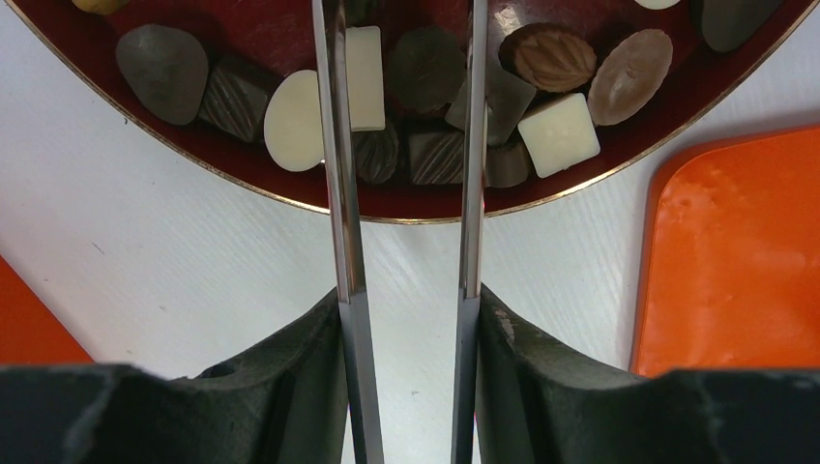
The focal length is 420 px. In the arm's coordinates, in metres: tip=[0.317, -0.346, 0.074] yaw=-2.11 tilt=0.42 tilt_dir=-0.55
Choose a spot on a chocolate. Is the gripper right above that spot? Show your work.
Chocolate: at (628, 81)
Spot straight below the gripper: (411, 217)
Error right in the image: about 0.083 m
Error up in the image: about 0.065 m
Image right, in the arm's axes = (cos(yaw), sin(yaw)) = (cos(-2.11), sin(-2.11)) = (-0.513, -0.858)
Image up, in the arm's axes = (-sin(yaw), cos(yaw)) = (0.858, -0.513)
Move = error right * image right + error up * image up = 0.083 * (-0.513, -0.858) + 0.065 * (0.858, -0.513) = (0.013, -0.105) m
Target = tip + move = (0.317, -0.346) + (0.013, -0.105) = (0.330, -0.451) m
Distance to move = sqrt(0.013^2 + (-0.105)^2) = 0.106 m
Lined up (within 0.02 m)? 0.106 >= 0.02, so no
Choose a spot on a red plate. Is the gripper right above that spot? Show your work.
Red plate: at (254, 28)
Spot straight below the gripper: (411, 217)
Error right in the image: about -0.059 m
Error up in the image: about 0.083 m
Image right, in the arm's axes = (cos(yaw), sin(yaw)) = (cos(-2.11), sin(-2.11)) = (-0.513, -0.858)
Image up, in the arm's axes = (-sin(yaw), cos(yaw)) = (0.858, -0.513)
Move = error right * image right + error up * image up = -0.059 * (-0.513, -0.858) + 0.083 * (0.858, -0.513) = (0.101, 0.008) m
Target = tip + move = (0.317, -0.346) + (0.101, 0.008) = (0.418, -0.338) m
Distance to move = sqrt(0.101^2 + 0.008^2) = 0.101 m
Lined up (within 0.02 m)? 0.101 >= 0.02, so no
